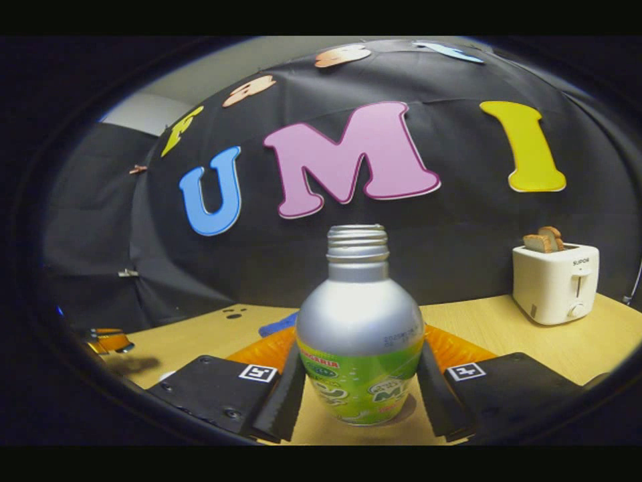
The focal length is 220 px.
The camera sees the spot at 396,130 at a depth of 36.8 cm.
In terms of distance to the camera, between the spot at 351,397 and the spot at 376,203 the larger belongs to the spot at 376,203.
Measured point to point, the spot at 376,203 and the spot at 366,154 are 12.1 cm apart.
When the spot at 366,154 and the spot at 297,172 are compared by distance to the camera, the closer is the spot at 366,154.
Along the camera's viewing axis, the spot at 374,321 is 7.9 cm out.
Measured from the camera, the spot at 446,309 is 41.0 cm away.
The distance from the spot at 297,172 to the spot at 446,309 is 50.9 cm.
